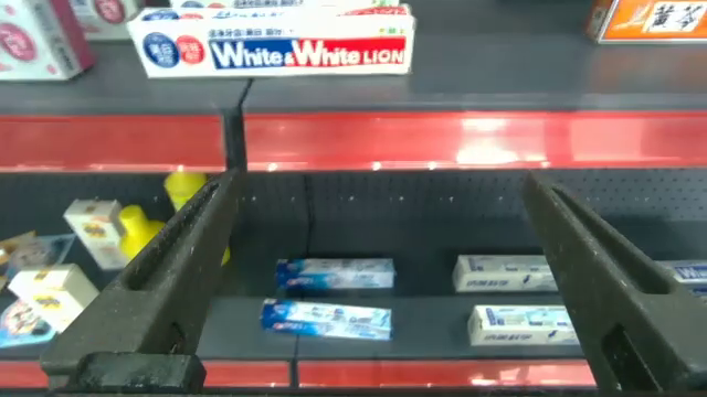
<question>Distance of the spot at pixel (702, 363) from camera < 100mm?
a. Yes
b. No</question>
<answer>a. Yes</answer>
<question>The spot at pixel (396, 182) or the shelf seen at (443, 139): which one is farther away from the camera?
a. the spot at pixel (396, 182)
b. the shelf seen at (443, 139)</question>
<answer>a. the spot at pixel (396, 182)</answer>
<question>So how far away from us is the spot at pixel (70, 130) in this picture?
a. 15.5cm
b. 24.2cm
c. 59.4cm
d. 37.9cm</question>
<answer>b. 24.2cm</answer>
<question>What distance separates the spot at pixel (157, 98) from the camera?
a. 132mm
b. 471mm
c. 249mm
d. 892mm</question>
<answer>c. 249mm</answer>
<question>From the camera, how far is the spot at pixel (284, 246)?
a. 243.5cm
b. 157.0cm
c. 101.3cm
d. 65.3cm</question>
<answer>d. 65.3cm</answer>
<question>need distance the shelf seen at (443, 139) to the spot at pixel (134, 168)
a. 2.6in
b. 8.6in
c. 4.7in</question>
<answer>b. 8.6in</answer>
